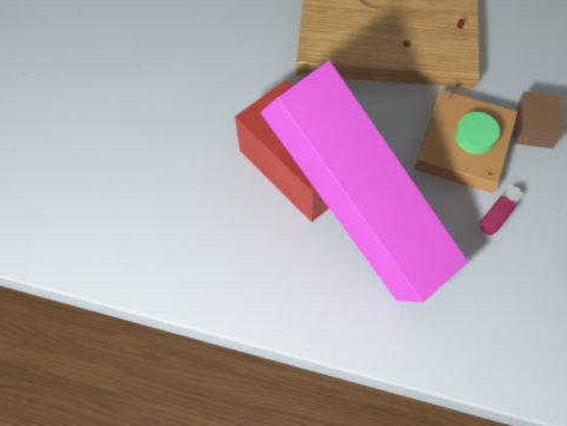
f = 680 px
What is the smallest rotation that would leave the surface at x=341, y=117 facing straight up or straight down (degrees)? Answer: 28
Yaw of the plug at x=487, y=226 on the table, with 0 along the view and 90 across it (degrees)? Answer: 42
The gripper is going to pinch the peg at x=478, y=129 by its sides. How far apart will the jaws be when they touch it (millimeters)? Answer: 36
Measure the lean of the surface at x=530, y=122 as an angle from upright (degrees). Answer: 90
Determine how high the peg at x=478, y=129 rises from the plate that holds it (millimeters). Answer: 11
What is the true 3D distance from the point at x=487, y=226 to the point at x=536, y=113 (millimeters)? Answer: 119
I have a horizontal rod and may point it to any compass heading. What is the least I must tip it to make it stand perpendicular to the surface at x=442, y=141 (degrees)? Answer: 90
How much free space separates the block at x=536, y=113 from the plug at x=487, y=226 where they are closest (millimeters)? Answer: 50
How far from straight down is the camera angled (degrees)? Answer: 27
